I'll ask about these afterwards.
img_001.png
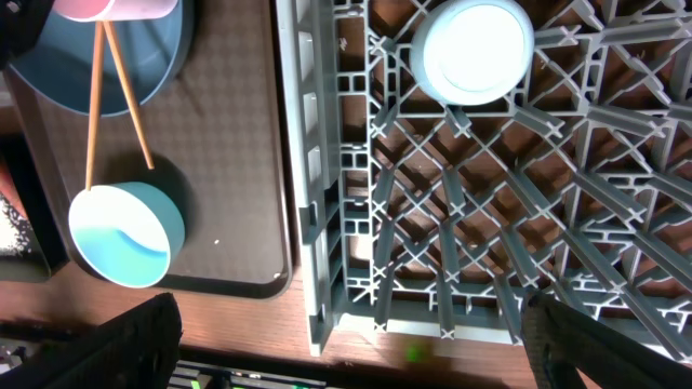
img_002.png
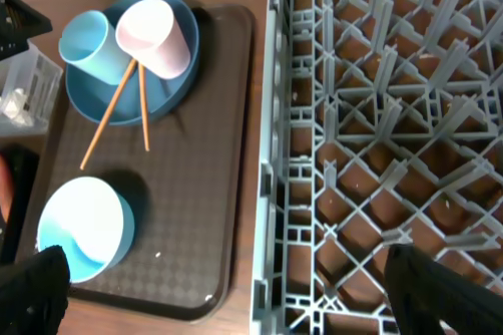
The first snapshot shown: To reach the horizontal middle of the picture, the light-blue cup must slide right.
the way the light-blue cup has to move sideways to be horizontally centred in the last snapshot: right.
